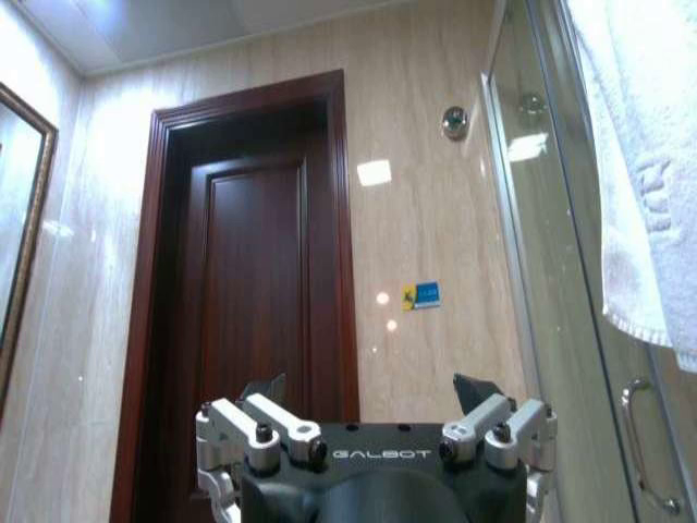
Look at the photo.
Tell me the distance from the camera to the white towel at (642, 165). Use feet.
1.7
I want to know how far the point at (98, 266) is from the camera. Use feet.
4.3
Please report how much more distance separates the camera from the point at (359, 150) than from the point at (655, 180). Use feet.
2.6
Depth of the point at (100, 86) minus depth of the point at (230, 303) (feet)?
0.7
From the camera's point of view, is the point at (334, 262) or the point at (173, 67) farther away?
point at (173, 67)
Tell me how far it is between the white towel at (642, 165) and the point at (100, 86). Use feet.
6.1
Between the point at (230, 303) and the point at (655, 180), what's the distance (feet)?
3.9
